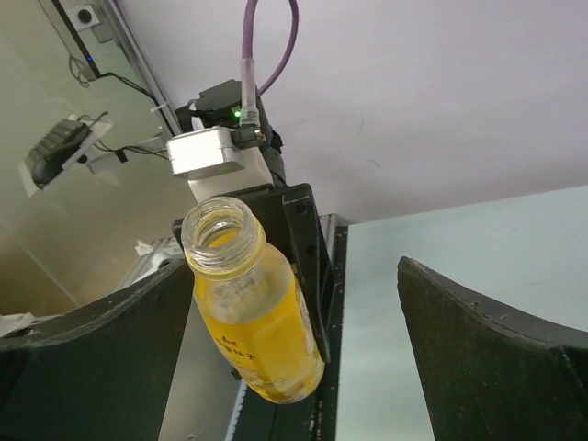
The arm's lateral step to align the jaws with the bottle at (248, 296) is 2.0 centimeters left.
